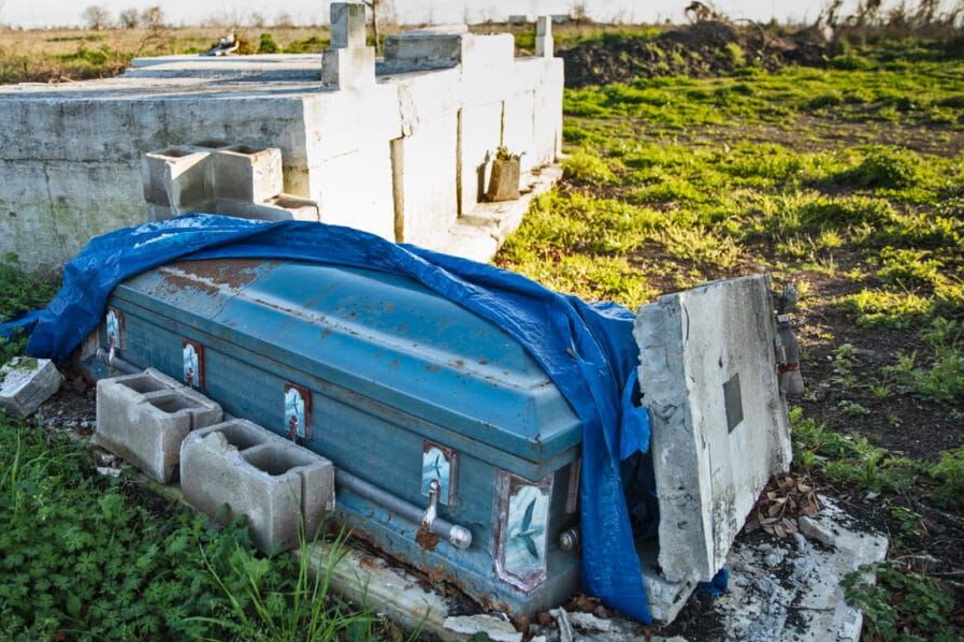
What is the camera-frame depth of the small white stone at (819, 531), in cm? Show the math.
Edges: (798, 518), (834, 545)
Actual span parallel to the image plane: about 19.2 cm
Span in pixels = sqrt((834 - 798)^2 + (545 - 518)^2) = 45 px
Focal length: about 850 px
Distance from the camera = focal length * actual span / span in pixels = 850 * 19.2 / 45 = 362.7 cm
